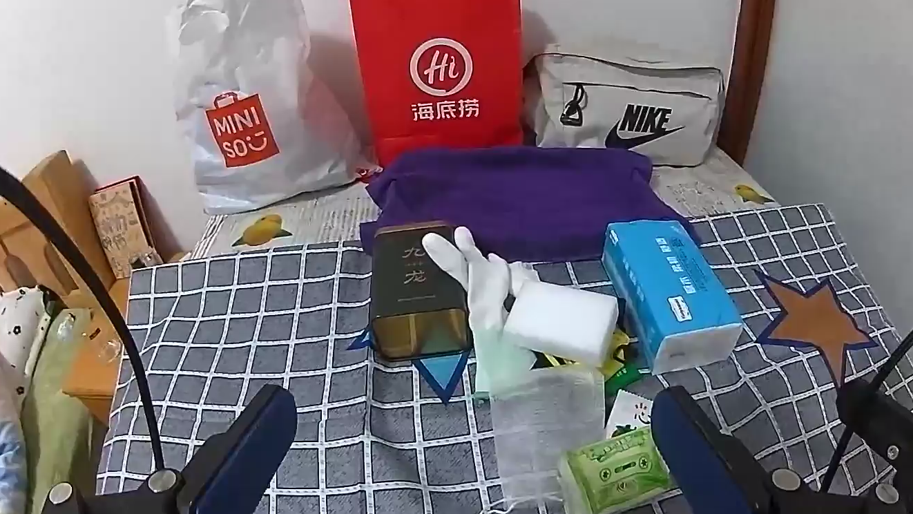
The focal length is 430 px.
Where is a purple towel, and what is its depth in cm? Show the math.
Position in the image: (530, 204)
Edge pixels: (373, 200), (670, 207)
Size in the image = sqrt((670 - 373)^2 + (207 - 200)^2) = 297 px
Physical size ≈ 36.9 cm
Distance = focal length * physical size / size in the image = 430 * 36.9 / 297 = 53.4 cm
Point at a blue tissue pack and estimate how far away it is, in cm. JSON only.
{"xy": [687, 322], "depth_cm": 31.6}
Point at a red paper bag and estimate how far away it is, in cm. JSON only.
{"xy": [438, 48], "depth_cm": 51.4}
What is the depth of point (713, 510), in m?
0.068
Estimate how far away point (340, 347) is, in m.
0.378
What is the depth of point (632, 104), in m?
0.572
